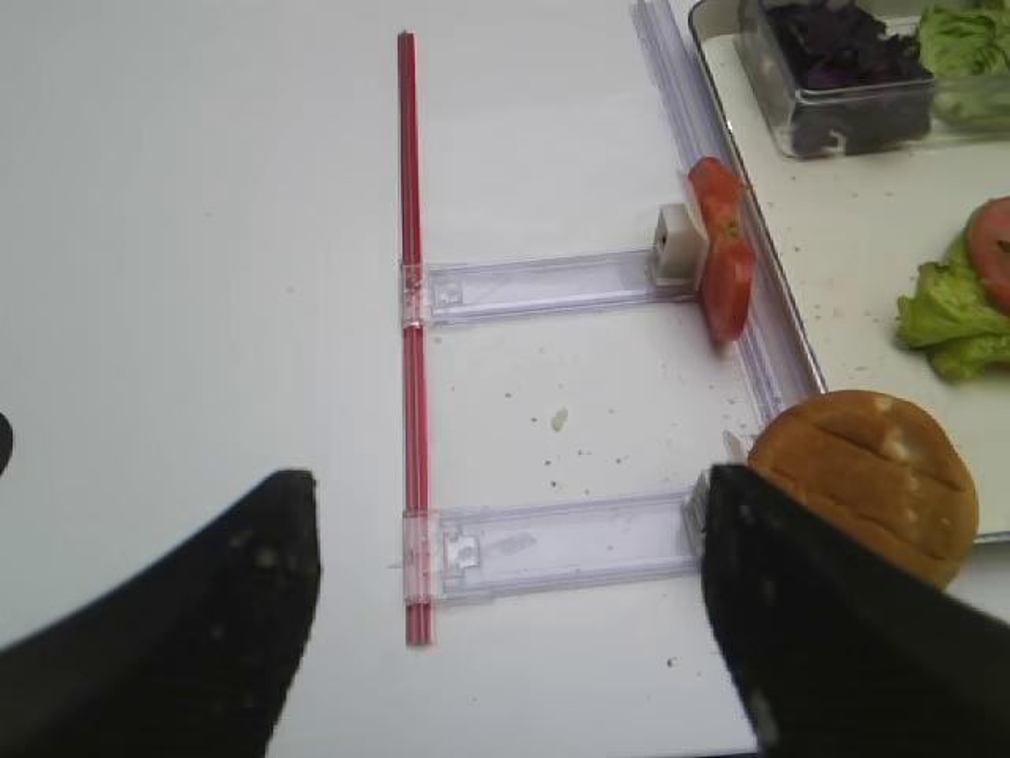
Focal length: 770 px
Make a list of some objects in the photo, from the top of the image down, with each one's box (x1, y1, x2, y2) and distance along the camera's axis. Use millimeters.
clear plastic container: [739, 0, 1010, 159]; 430 mm
white tray: [691, 0, 1010, 540]; 415 mm
green lettuce leaf: [918, 0, 1010, 129]; 469 mm
purple lettuce: [769, 0, 931, 90]; 460 mm
red plastic strip: [398, 32, 434, 646]; 319 mm
green lettuce leaf: [898, 234, 1010, 349]; 354 mm
red tomato slice: [701, 240, 754, 344]; 349 mm
green lettuce leaf: [930, 335, 1010, 382]; 356 mm

